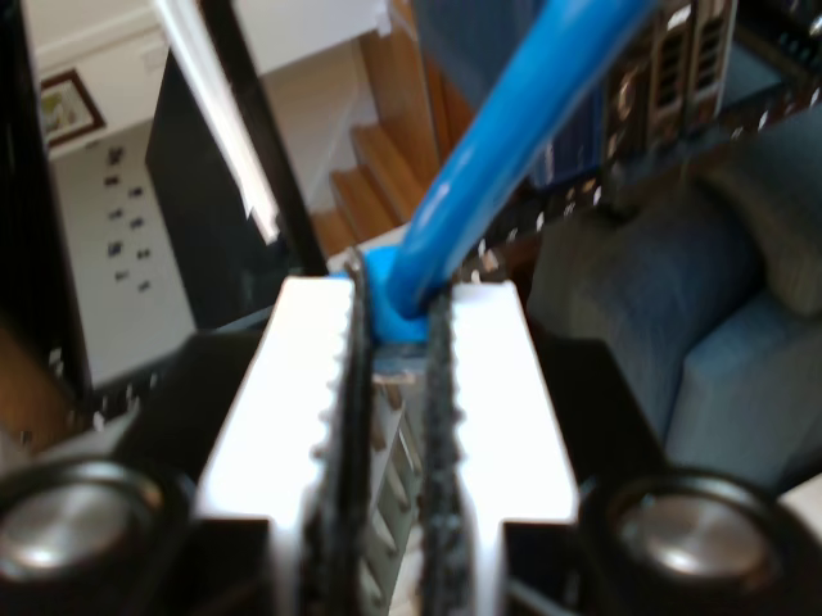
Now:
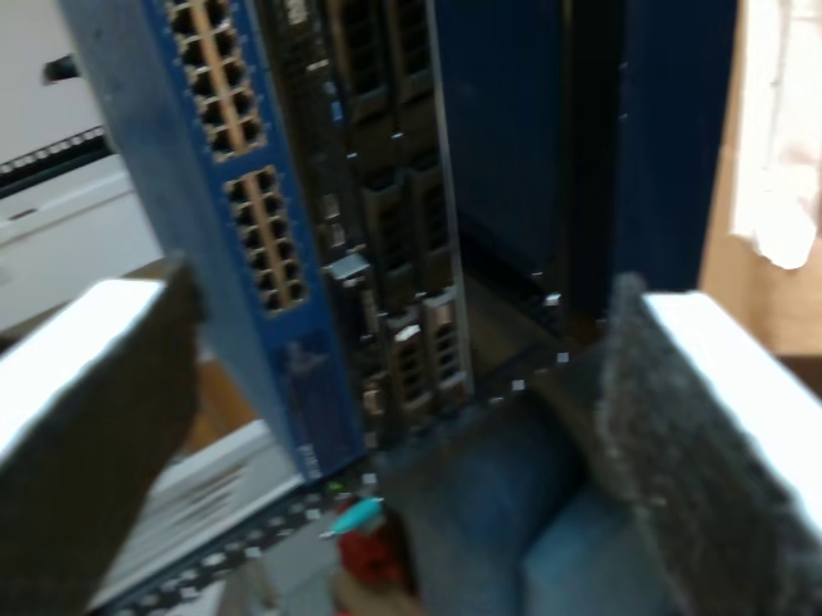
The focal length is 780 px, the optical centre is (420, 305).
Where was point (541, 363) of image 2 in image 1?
[793, 99]
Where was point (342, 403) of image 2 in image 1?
[592, 98]
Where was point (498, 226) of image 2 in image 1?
out of view
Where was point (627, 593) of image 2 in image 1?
[786, 405]
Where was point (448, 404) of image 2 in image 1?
[694, 122]
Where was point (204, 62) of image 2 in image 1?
out of view
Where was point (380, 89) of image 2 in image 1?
out of view
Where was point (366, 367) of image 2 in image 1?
[628, 56]
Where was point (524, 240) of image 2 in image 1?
out of view
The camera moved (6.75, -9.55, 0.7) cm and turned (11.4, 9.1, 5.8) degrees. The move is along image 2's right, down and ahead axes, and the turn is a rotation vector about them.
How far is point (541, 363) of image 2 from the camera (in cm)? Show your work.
Match in image 1: (793, 99)
Lens distortion: small
With the camera's turn undone = (793, 99) rotated by (-11.4, -9.1, -5.8) degrees = (628, 239)
Shift in y = 239 − 363 = -124 px
Pixels from centre = 239 − 305 = -66 px
Depth = (focal length × move down − pixels from centre × move ahead) ÷ shift = (780 × (-9.55) − (-66) × 0.7) ÷ (-124) = (-7449 − (-46.2)) ÷ (-124) = -7402.8 ÷ (-124) = 59.7 cm
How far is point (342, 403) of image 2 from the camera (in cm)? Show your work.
Match in image 1: (592, 98)
Lens distortion: small
With the camera's turn undone = (592, 98) rotated by (-11.4, -9.1, -5.8) degrees = (449, 251)
Shift in y = 251 − 403 = -152 px
Pixels from centre = 251 − 305 = -54 px
Depth = (focal length × move down − pixels from centre × move ahead) ÷ shift = (780 × (-9.55) − (-54) × 0.7) ÷ (-152) = (-7449 − (-37.8)) ÷ (-152) = -7411.2 ÷ (-152) = 48.8 cm
